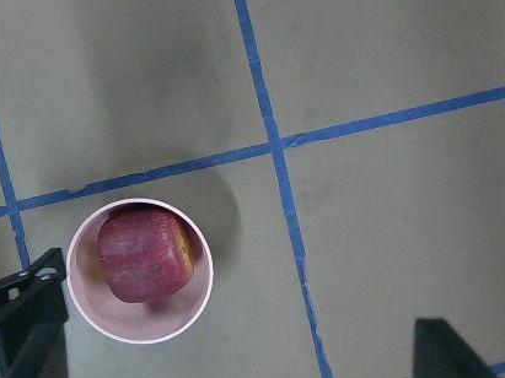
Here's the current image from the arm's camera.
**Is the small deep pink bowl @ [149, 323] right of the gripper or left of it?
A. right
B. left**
B

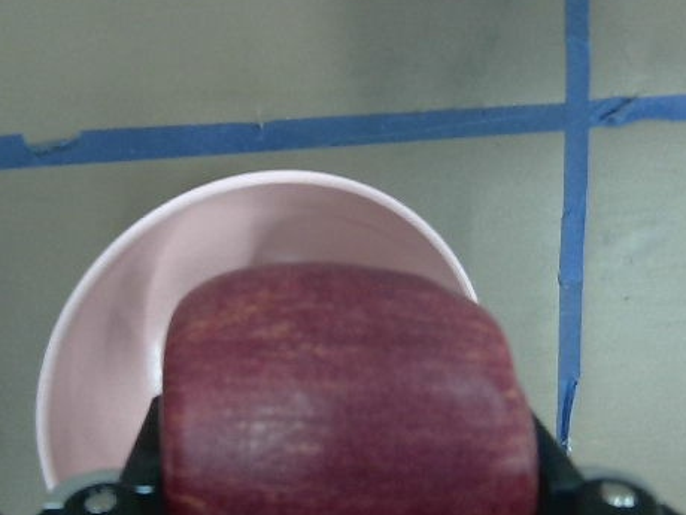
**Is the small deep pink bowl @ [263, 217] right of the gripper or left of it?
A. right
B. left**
B

